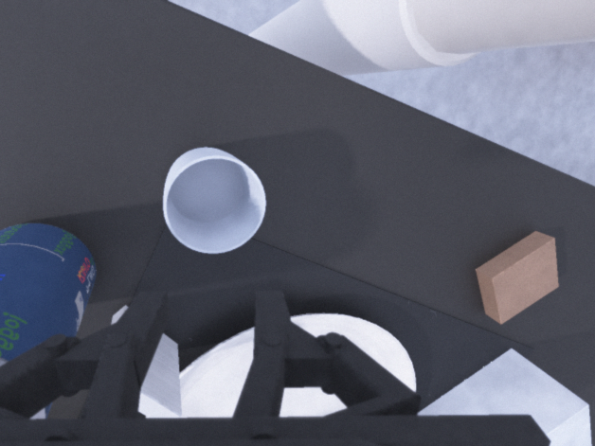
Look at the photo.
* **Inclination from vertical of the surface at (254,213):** 1 deg
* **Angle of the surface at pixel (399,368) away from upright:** 61 deg
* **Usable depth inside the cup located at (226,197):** 2 in
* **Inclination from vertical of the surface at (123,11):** 90 deg
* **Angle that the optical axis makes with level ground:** 61 deg
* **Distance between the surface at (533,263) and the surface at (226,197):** 12 in
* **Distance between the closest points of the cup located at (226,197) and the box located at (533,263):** 10 in
